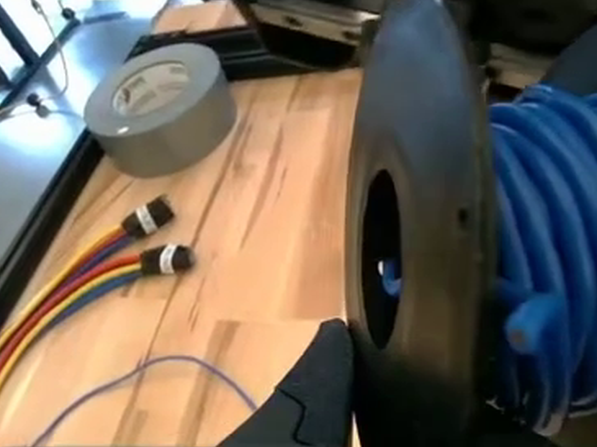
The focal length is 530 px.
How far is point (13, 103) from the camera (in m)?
2.528
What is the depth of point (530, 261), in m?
0.073
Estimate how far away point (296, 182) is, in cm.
43.3
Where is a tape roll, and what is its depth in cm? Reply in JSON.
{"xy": [161, 107], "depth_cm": 46.8}
